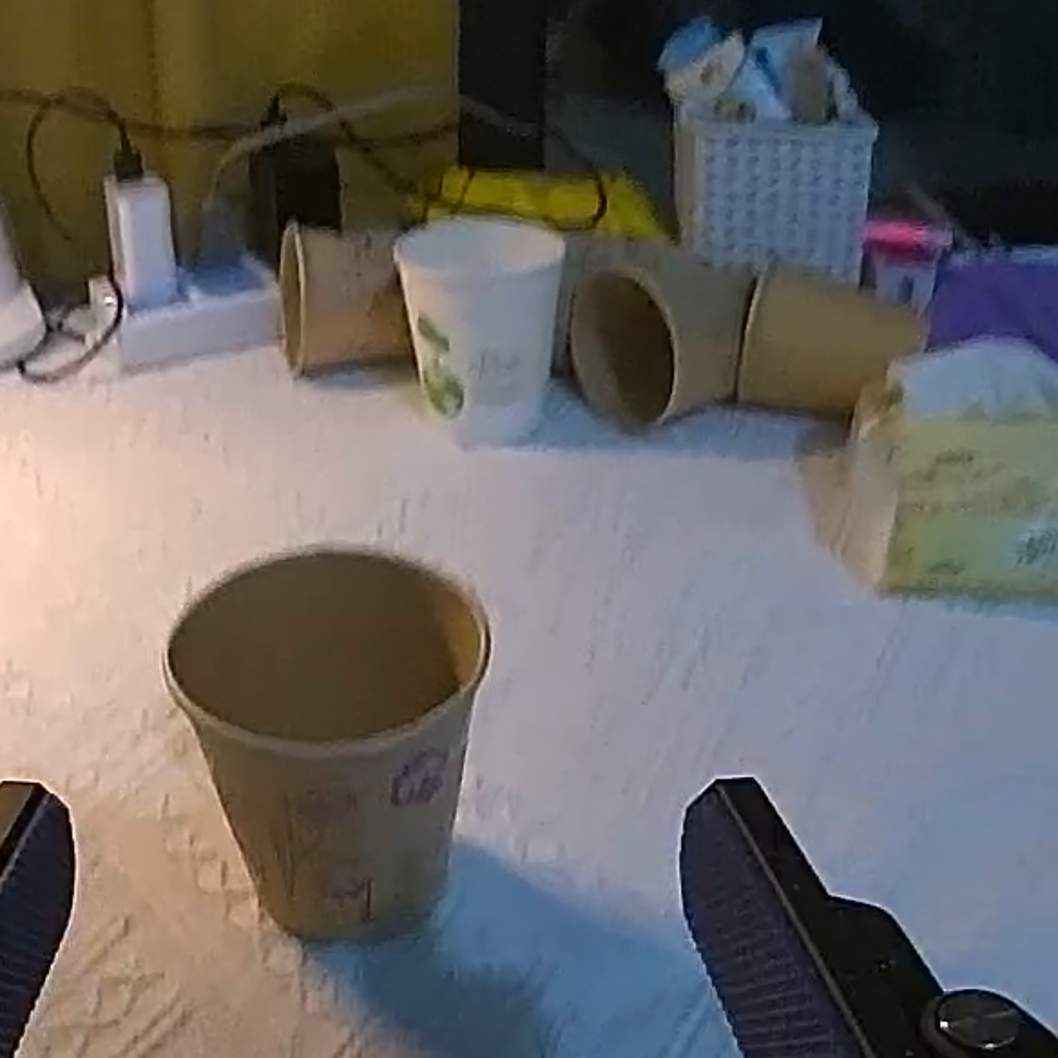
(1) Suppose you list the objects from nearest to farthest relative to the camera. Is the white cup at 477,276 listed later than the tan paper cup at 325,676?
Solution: yes
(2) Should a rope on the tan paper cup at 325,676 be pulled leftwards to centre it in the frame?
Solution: no
